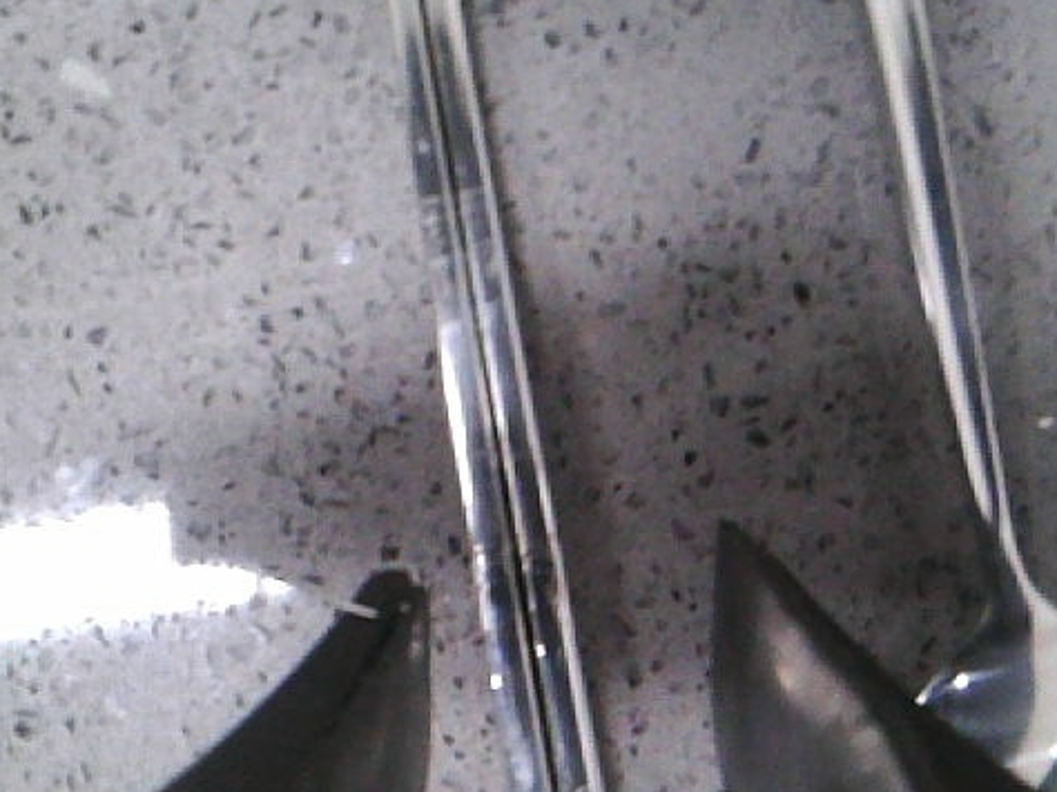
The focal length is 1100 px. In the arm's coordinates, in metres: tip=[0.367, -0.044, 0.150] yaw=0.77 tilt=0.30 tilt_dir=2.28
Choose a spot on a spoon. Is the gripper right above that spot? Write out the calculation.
Spoon: pixel (1038, 690)
Spot straight below the gripper: (578, 563)
Gap right in the picture ≈ 0.063 m
Gap up in the picture ≈ -0.018 m
Picture right, in the arm's axes = (cos(yaw), sin(yaw)) = (cos(0.77), sin(0.77)) = (0.718, 0.696)
Picture up, in the arm's axes = (-sin(yaw), cos(yaw)) = (-0.696, 0.718)
Move = gap right × picture right + gap up × picture up = 0.063 × (0.718, 0.696) + (-0.018) × (-0.696, 0.718) = (0.058, 0.031) m
Target = tip + move = (0.367, -0.044) + (0.058, 0.031) = (0.425, -0.013) m
Distance to move = √(0.058² + 0.031²) = 0.066 m
Lined up (within 0.02 m)? 0.066 ≥ 0.02, so no
